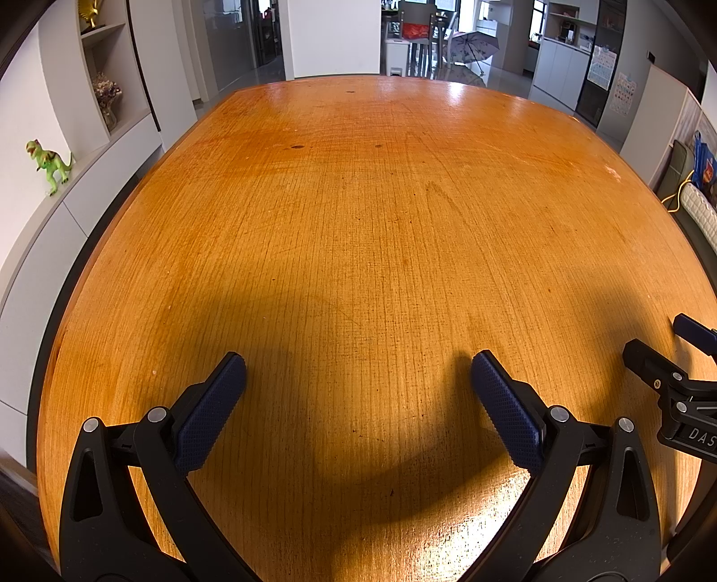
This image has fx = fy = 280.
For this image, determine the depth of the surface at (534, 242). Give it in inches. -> 6.0 in from the camera.
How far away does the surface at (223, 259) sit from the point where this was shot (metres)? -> About 0.145 m.
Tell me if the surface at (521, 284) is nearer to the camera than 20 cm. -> Yes.
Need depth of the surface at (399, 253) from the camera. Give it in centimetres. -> Approximately 14.6 cm.
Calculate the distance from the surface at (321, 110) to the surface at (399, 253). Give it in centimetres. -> I'd say 24.0 cm.
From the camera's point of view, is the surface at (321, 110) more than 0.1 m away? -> Yes.
